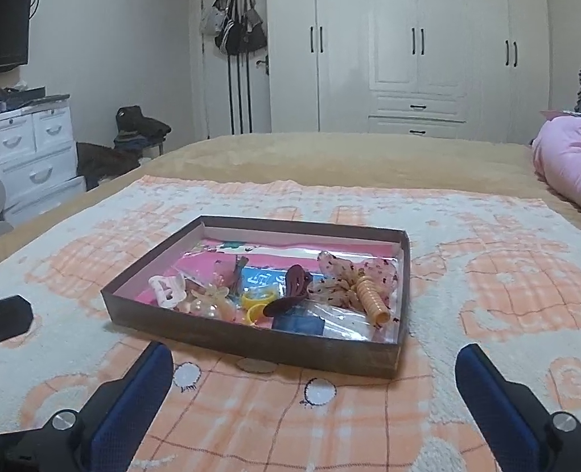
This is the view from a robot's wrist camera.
Question: Where in the image do you see the shallow brown box, and how far from the camera (in feet)?
Answer: [261, 343], 1 foot

Question: From the viewpoint of this shot, is the spot at [82, 187] under 4 feet away? Reply YES or NO.
Answer: NO

Question: how far apart the spot at [350, 55] and the spot at [111, 128]
No need to be exact.
Answer: 6 feet

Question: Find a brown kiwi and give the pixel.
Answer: There isn't a brown kiwi in this view.

